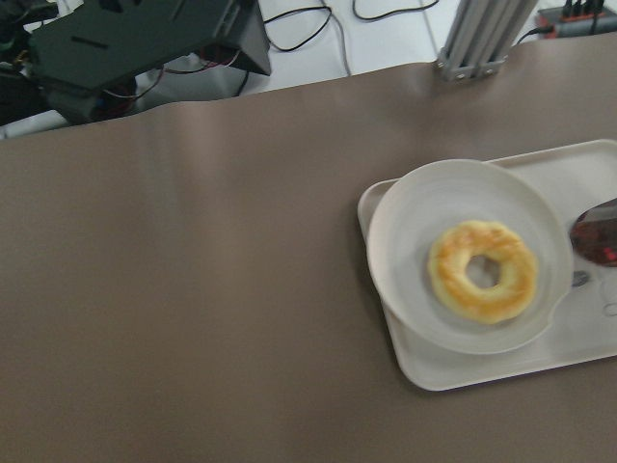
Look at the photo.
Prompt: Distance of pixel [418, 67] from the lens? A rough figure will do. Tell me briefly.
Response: Roughly 557 millimetres.

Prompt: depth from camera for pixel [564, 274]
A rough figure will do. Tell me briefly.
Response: 476 millimetres, roughly.

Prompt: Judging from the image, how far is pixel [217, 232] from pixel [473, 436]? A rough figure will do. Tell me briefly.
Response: Estimated: 340 millimetres.

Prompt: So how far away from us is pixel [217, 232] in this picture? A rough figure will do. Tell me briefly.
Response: Close to 494 millimetres.

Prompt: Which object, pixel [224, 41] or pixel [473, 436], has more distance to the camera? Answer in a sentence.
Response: Pixel [224, 41] lies farther out.

